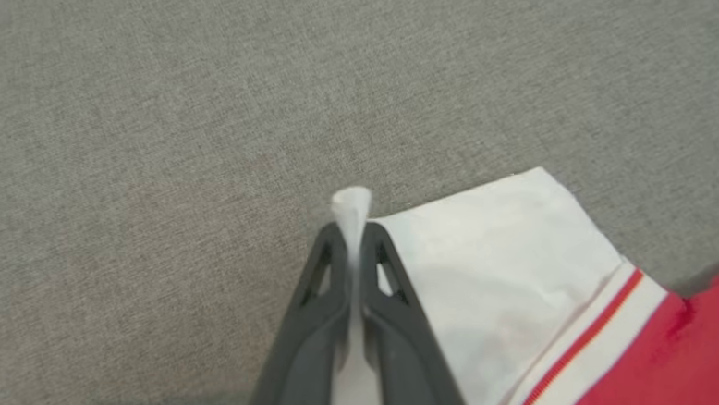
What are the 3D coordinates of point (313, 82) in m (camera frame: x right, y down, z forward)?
(-0.017, -0.046, 0.174)

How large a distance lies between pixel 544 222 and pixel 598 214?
2.6cm

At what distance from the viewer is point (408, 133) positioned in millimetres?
171

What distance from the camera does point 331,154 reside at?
0.167 metres

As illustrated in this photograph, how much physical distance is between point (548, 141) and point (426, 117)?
0.161ft

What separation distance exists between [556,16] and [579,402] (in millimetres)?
154

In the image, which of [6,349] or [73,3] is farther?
[73,3]

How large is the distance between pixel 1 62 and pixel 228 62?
0.284 ft

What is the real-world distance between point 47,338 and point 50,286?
17 mm

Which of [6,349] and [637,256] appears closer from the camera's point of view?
[6,349]

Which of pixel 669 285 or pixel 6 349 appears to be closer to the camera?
pixel 6 349

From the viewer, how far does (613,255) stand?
6.38 inches

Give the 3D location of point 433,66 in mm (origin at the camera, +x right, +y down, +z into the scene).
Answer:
(30, -54, 179)

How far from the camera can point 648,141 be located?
0.587ft

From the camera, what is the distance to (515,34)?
18.6cm

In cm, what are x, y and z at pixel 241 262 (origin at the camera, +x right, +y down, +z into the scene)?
(-4.0, 2.1, 15.5)

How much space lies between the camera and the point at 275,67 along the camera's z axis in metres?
0.174

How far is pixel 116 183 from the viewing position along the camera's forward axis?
0.523ft

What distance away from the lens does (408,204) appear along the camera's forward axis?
163 millimetres

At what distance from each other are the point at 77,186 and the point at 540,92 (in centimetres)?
17.8

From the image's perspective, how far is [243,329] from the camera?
15.0 centimetres
